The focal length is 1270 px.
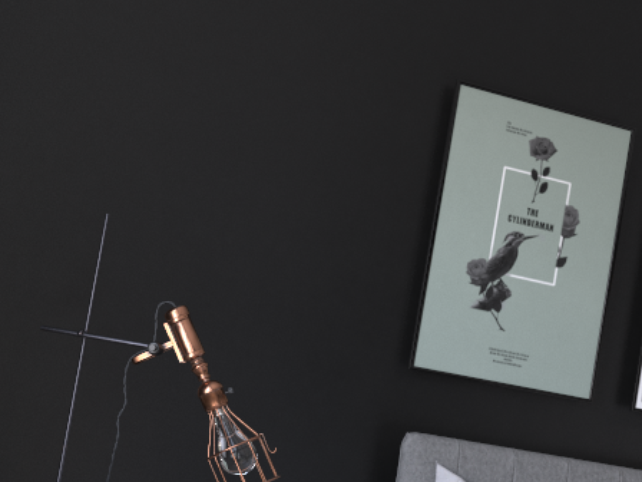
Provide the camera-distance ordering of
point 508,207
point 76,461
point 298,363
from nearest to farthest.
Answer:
point 76,461 < point 298,363 < point 508,207

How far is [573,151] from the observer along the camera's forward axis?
16.1 ft

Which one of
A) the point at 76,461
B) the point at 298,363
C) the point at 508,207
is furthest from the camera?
the point at 508,207

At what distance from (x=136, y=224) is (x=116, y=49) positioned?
59 cm

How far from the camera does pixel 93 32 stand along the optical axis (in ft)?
14.0

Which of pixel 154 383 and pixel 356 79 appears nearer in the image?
pixel 154 383

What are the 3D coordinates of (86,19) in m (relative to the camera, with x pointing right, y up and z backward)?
(-0.79, 0.74, -4.26)

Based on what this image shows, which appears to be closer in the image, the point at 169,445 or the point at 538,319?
the point at 169,445

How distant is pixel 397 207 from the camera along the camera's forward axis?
4.67m

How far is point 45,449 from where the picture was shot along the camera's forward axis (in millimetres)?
4142

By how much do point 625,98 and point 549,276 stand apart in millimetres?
795

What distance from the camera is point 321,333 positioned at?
14.9 feet

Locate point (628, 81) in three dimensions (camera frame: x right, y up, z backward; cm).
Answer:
(120, 62, -508)

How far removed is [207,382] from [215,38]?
4.58ft

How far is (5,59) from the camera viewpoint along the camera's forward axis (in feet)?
13.6

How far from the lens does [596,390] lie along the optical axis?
4966 millimetres

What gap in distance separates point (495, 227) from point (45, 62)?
1.74 meters

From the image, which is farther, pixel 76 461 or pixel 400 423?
pixel 400 423

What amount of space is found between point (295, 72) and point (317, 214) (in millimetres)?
508

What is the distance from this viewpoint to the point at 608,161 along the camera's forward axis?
4968mm

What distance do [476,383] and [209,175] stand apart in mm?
1282

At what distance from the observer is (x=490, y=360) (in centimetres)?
473

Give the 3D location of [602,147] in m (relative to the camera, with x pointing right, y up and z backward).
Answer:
(1.08, 0.36, -4.96)
